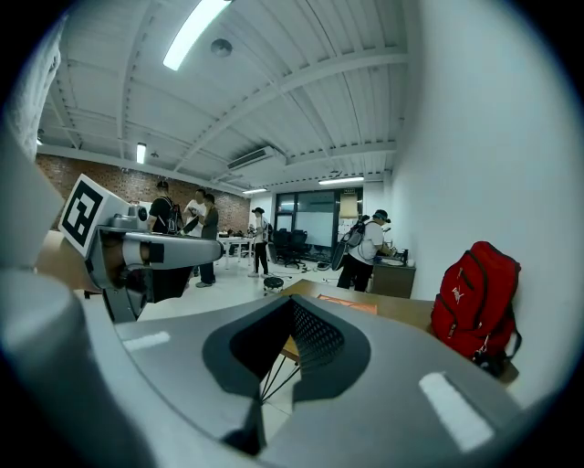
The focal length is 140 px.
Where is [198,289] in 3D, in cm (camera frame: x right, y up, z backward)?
(-169.6, -104.8, -206.6)

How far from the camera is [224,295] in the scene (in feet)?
6.620

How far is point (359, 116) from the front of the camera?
5.487 ft

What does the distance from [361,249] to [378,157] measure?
2.421m

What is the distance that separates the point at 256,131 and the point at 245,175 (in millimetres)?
1794

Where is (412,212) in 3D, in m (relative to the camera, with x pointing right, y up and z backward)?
(1.531, 0.230, -1.446)

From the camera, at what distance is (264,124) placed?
2096mm

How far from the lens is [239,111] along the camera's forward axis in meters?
1.585

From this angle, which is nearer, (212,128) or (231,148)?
(212,128)

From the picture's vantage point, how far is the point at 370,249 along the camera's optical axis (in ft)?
5.476

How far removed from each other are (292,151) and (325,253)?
3.224 metres

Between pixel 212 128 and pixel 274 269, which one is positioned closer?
pixel 212 128

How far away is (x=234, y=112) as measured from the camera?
1648 millimetres

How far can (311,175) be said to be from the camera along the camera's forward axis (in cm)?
420.3

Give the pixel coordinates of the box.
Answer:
(351, 304)

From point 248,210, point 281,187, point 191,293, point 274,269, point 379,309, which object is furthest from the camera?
point 248,210

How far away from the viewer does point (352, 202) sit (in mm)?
4044

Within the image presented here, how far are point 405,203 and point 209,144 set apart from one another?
4.092 metres
